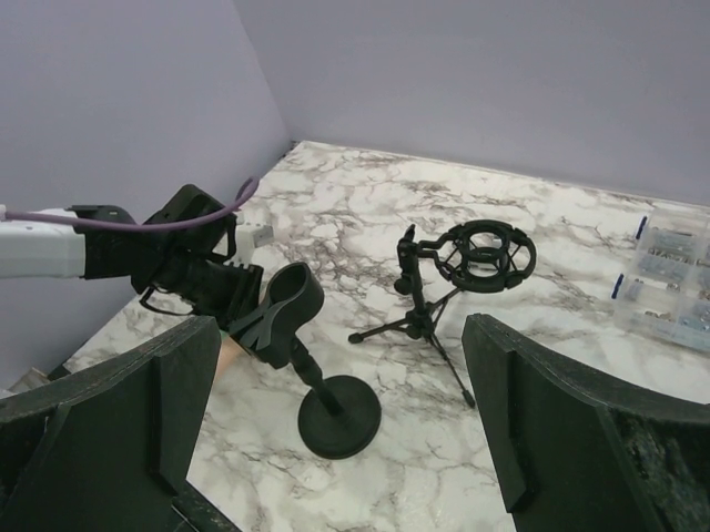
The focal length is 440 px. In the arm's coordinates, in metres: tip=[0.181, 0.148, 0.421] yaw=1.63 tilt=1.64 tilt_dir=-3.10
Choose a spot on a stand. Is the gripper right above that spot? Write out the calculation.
Stand: pixel (338, 413)
Going straight down, the gripper lands: below the image
Offset right in the image ≈ -0.113 m
Offset up in the image ≈ 0.164 m
Image right, in the arm's axes = (cos(yaw), sin(yaw)) = (cos(1.63), sin(1.63)) = (-0.059, 0.998)
Image up, in the arm's axes = (-sin(yaw), cos(yaw)) = (-0.998, -0.059)
Move = offset right × image right + offset up × image up = -0.113 × (-0.059, 0.998) + 0.164 × (-0.998, -0.059) = (-0.157, -0.122) m
Goal = tip + move = (0.181, 0.148) + (-0.157, -0.122) = (0.024, 0.026) m
Length of the move = √((-0.157)² + (-0.122)²) = 0.199 m
Lined up (within 0.02 m)? 0.199 ≥ 0.02, so no
